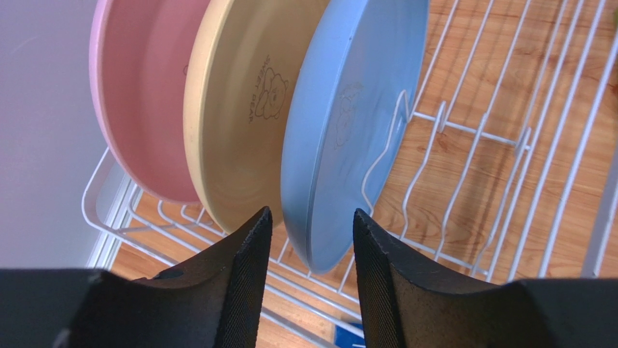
The photo places the dish rack @ x=523, y=138 at a depth of 0.284m.
The spot at pixel x=499, y=197 appears at a camera distance of 0.278m.
Out of the spot at pixel x=155, y=91 and the spot at pixel x=370, y=207, closest to the camera is the spot at pixel x=155, y=91.
The camera is separated from the spot at pixel x=500, y=119 by 0.293m.
